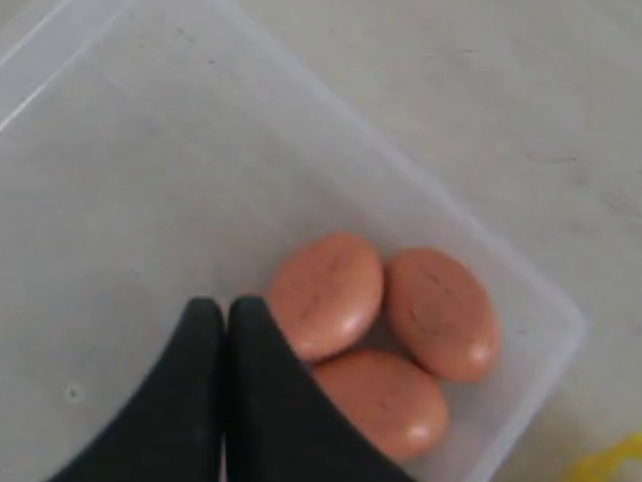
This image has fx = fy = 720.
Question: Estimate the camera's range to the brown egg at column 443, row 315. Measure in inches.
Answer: About 11.3 in from the camera.

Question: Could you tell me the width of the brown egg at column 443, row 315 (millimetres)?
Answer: Maybe 40 mm.

